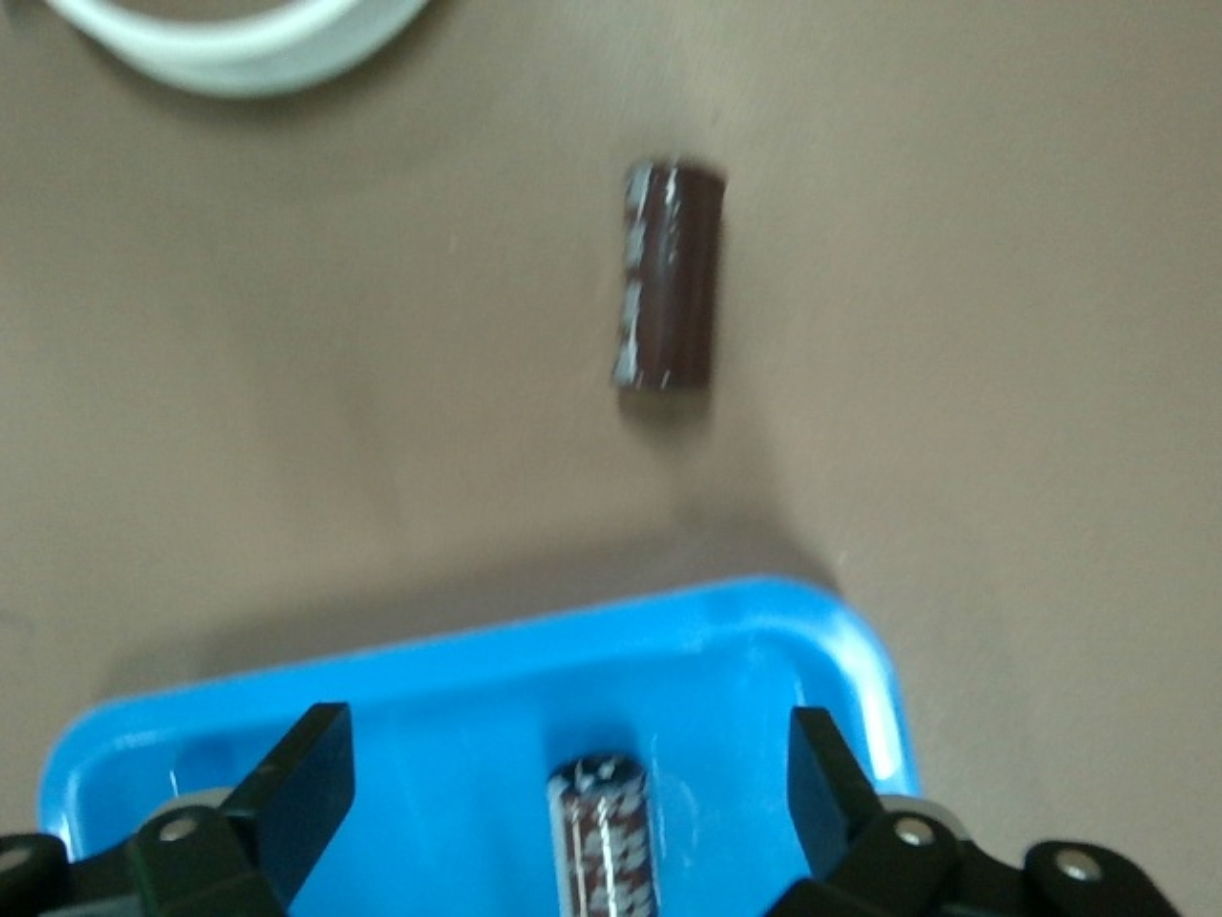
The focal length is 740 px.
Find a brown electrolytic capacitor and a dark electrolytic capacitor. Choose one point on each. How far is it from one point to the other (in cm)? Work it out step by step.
Brown electrolytic capacitor: at (673, 211), depth ≈ 20.1 cm
Dark electrolytic capacitor: at (596, 793), depth ≈ 20.8 cm
Offset across the image ≈ 16.3 cm
Depth offset = 20.8 − 20.1 = 0.7 cm
Straight-line distance = √(offset across the image² + depth offset²) = √(16.3² + 0.7²) = 16.3 cm
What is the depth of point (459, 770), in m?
0.241
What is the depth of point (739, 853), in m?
0.232
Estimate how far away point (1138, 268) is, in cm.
21.2
